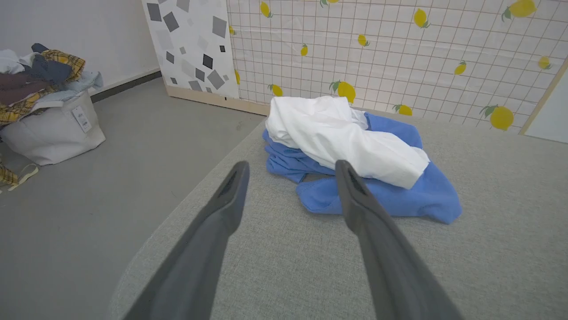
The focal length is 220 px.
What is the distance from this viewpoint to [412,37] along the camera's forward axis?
2.517ft

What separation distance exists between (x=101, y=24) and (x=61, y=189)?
1108 mm

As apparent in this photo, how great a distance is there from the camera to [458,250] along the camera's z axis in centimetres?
20.8

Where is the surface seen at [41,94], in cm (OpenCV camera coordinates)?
(-97.2, -22.8, 82.2)

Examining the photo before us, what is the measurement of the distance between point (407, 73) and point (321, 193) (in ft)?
2.676

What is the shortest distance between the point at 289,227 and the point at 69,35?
1.732 metres

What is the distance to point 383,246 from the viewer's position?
0.067m

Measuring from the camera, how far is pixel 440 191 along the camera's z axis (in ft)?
0.788

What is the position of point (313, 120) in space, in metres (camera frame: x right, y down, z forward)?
(0.036, -0.037, 0.261)

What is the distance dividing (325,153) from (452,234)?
15.8cm

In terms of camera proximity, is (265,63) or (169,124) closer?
(265,63)

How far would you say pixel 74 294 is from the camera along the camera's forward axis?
0.518 m

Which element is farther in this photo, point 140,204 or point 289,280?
point 140,204

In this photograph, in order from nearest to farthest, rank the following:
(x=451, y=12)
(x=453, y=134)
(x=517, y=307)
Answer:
(x=517, y=307) < (x=453, y=134) < (x=451, y=12)

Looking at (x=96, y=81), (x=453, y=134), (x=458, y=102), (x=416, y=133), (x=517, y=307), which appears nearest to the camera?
(x=517, y=307)

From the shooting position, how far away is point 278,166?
301mm

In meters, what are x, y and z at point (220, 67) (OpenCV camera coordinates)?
(-0.335, -0.450, 1.155)

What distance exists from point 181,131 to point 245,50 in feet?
1.723

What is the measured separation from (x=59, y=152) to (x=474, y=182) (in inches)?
55.67

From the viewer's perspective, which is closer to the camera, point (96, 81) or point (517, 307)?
point (517, 307)

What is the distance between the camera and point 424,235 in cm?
22.2

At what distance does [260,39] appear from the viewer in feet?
3.236

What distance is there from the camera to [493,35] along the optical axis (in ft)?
2.206
